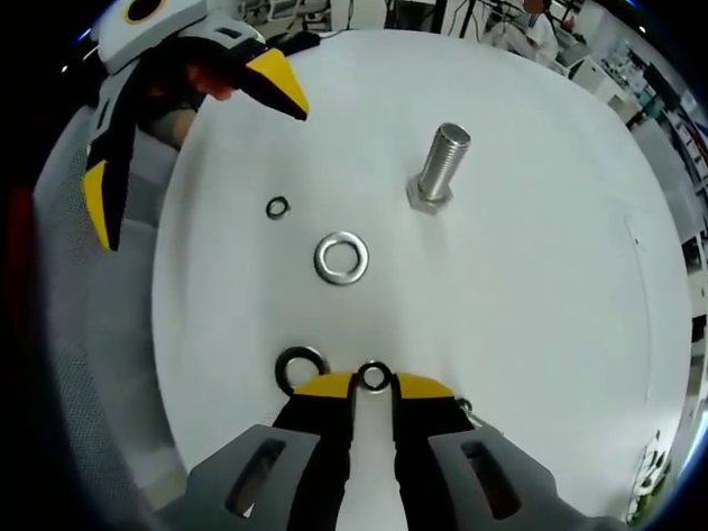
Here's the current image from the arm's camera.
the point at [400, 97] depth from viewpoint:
20.1 centimeters
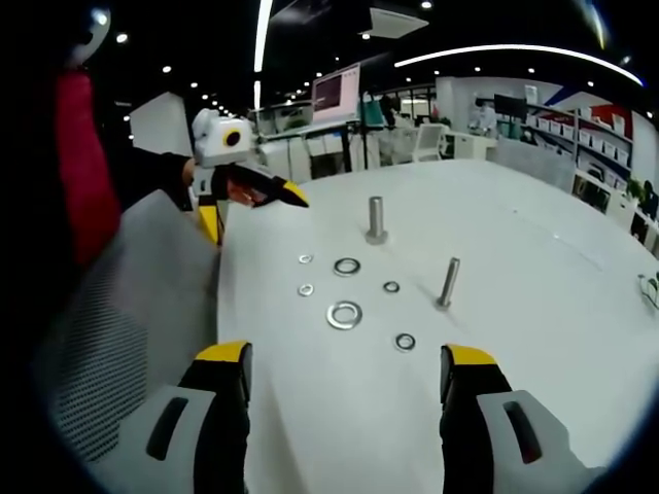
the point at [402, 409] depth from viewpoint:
12.7 centimeters
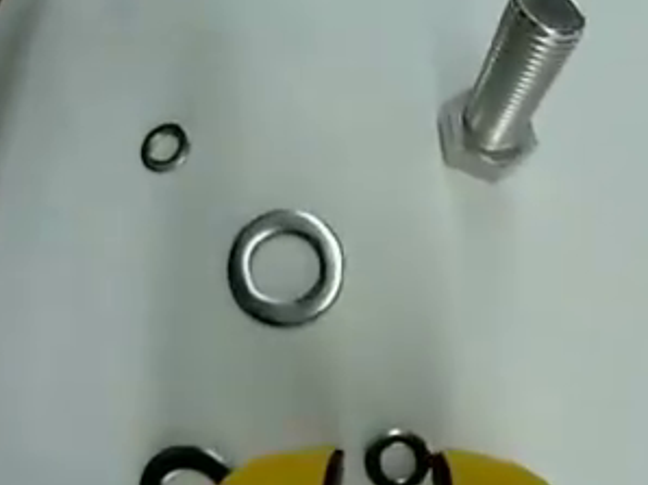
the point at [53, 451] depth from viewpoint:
12.6 centimeters
